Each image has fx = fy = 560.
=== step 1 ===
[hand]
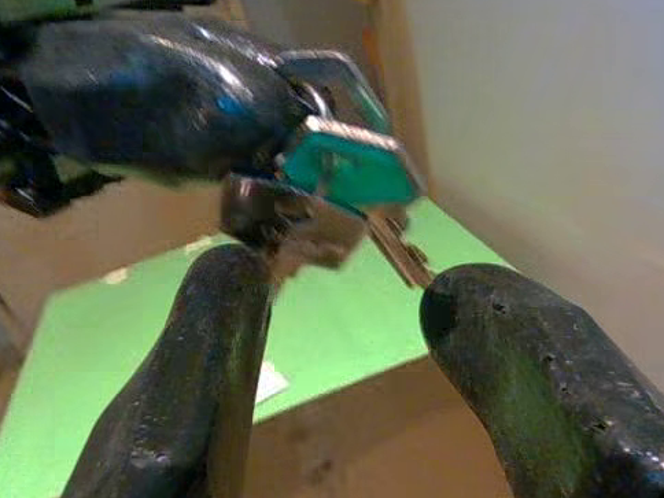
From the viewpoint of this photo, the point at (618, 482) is 0.058 m away.
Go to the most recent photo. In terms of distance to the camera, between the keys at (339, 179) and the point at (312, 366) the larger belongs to the point at (312, 366).
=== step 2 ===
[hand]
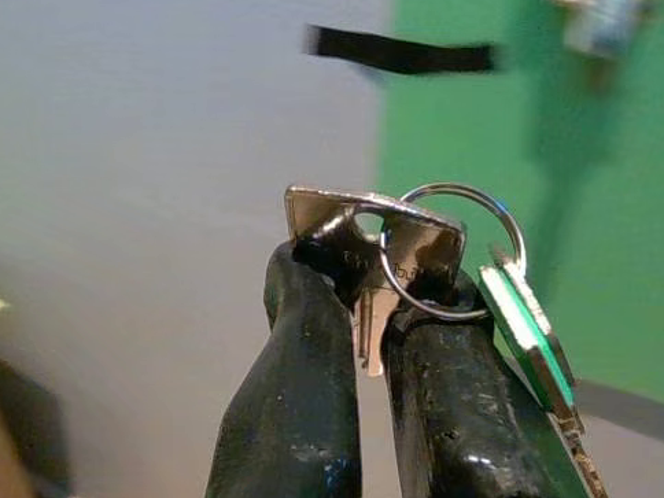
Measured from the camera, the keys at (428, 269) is 0.082 m away.
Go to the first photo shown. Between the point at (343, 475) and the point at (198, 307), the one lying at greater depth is the point at (343, 475).
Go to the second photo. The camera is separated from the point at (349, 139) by 0.307 m.
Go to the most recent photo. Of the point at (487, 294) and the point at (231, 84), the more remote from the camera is the point at (231, 84).
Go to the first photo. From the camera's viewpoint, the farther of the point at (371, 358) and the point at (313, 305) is the point at (313, 305).
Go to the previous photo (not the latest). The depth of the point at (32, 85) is 0.106 m.
